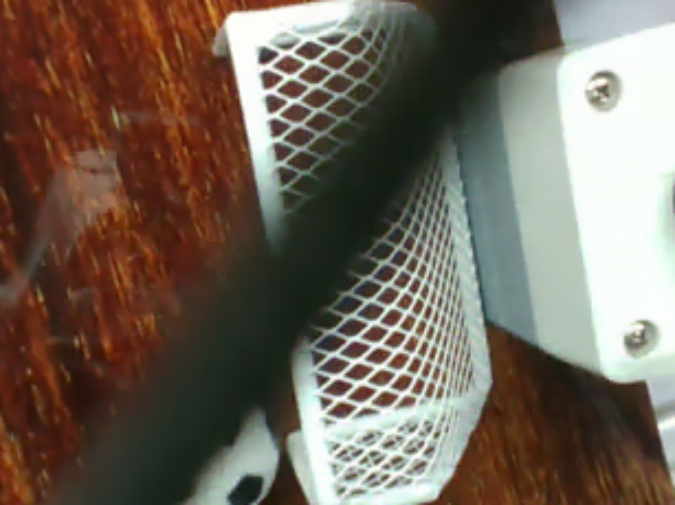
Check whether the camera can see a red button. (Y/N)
N.

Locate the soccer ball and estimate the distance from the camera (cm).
x=229, y=490, 27.2 centimeters

